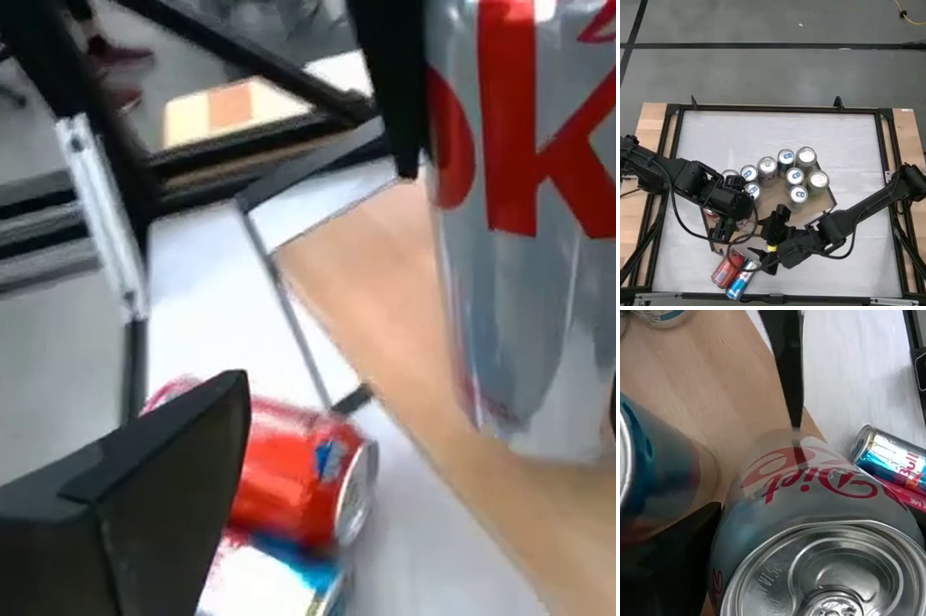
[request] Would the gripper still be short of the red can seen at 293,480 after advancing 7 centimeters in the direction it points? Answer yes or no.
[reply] yes
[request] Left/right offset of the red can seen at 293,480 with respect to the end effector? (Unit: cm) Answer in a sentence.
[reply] To be in line with the red can seen at 293,480, the fingertips should slide 5.3 centimeters left.
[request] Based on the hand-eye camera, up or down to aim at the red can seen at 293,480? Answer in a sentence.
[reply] To point straight at the red can seen at 293,480, the robot's hand shifts in its camera picture down.
